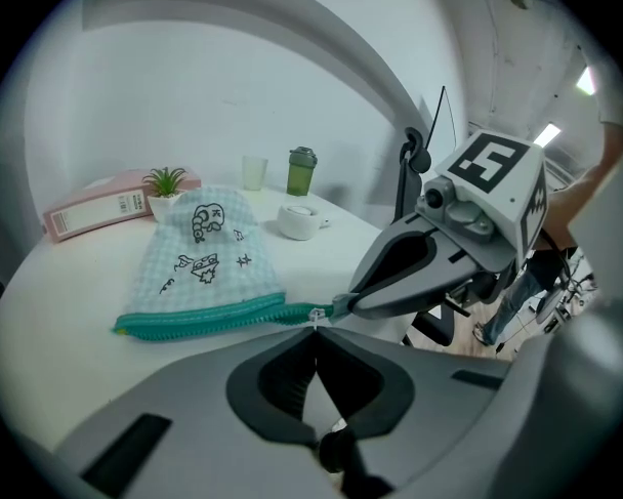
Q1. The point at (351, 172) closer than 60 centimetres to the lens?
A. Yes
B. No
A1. B

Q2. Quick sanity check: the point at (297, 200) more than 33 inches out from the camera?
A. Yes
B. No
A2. B

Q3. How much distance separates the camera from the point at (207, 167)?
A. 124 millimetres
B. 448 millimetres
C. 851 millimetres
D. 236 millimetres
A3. B

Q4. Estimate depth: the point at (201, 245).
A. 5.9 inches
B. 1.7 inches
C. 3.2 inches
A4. A

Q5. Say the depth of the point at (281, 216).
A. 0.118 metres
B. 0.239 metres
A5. B

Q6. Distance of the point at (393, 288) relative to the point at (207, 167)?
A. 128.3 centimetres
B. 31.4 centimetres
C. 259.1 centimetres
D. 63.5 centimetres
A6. D

